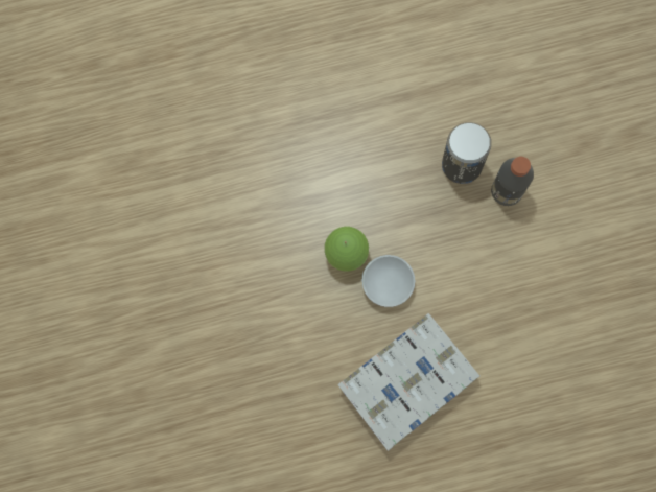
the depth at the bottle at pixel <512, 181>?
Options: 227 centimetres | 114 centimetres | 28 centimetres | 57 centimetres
114 centimetres
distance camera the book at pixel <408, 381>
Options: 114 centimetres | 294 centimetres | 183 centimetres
114 centimetres
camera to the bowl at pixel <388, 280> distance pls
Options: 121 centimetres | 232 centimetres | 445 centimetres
121 centimetres
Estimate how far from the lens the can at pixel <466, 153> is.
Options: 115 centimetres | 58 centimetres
115 centimetres
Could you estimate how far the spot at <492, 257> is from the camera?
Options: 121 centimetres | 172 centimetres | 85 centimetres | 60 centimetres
121 centimetres
